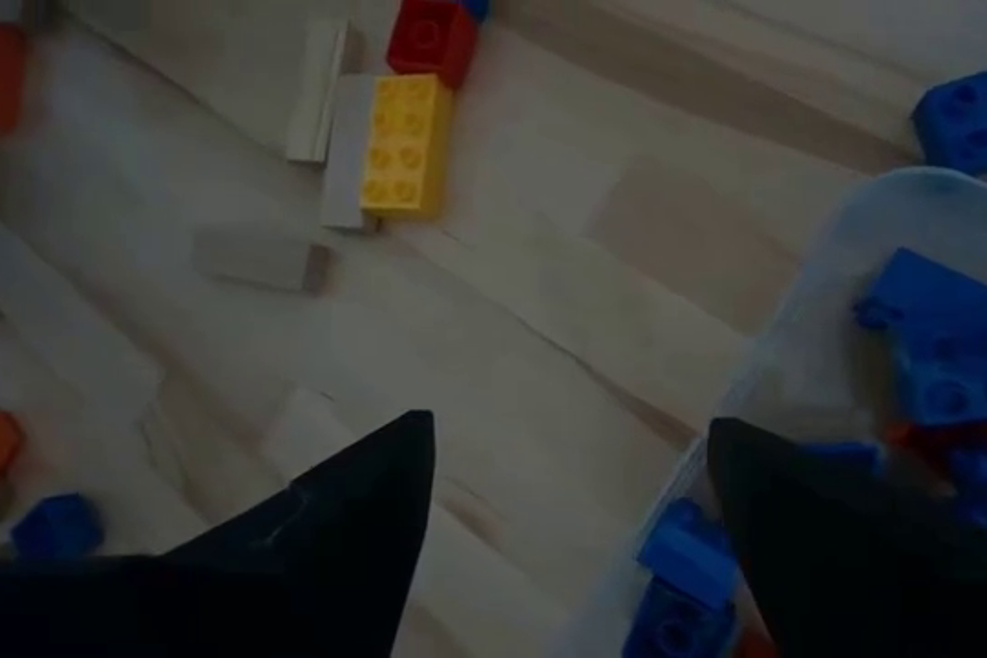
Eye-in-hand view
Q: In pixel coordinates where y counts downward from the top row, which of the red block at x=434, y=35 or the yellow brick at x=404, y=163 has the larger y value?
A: the yellow brick
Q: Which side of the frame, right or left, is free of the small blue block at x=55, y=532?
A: right
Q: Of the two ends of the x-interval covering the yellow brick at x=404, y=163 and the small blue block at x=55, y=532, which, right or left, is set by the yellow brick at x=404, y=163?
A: right
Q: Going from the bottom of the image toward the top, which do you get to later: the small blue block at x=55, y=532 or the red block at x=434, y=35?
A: the red block
